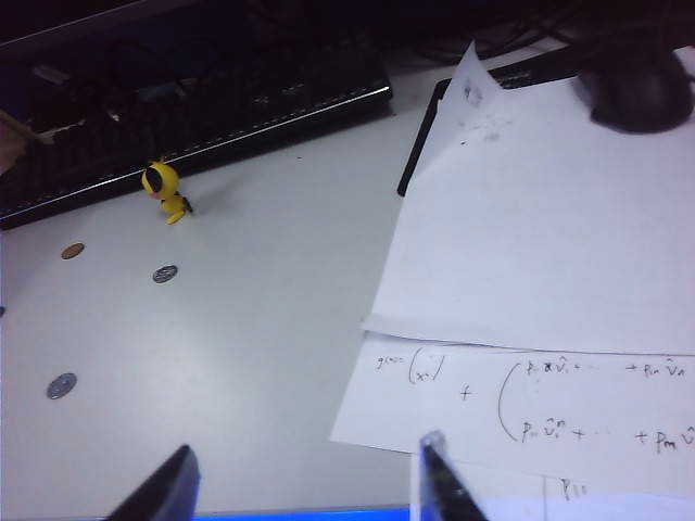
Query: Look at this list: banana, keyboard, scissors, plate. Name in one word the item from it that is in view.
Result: Keyboard
Query: how much left or right till im lined up with the doll at (164,190)
Reply in plain English.
Result: 156 mm to the left.
Query: Along the approach axis only, how far from the fingertips to the doll at (164,190)? Reply in plain English.
Result: 318 mm along the approach axis.
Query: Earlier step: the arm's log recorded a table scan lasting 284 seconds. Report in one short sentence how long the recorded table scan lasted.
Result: The table scan lasted 284 seconds.
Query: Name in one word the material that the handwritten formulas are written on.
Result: Paper
Query: What is the lateral distance, with direction, from the gripper tips to the black mouse at (635,91)? Reply in plain English.
Result: Should be 203 mm to the right.
Query: How far apart are the fingertips and the brassy coin at (72,250)? Reply in plain English.
Result: The gap is 427 mm.
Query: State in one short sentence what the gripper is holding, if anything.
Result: The gripper is not holding anything.
